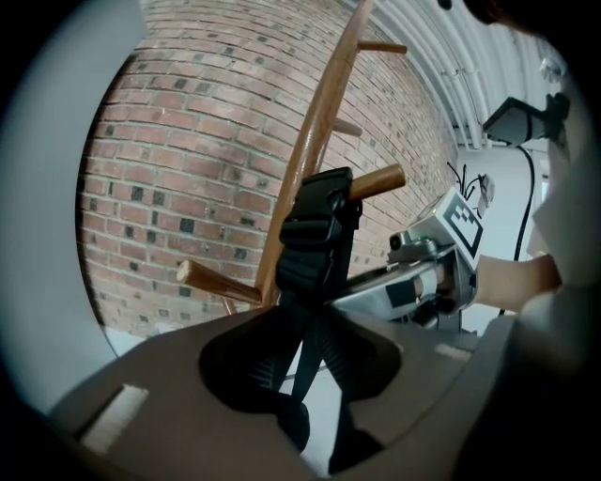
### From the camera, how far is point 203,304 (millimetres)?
436mm

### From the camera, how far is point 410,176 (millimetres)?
667mm

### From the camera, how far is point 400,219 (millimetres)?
728mm

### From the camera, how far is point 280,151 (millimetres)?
390mm

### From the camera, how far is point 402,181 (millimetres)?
79mm

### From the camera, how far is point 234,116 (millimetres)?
307mm

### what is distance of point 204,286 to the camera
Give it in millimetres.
88mm

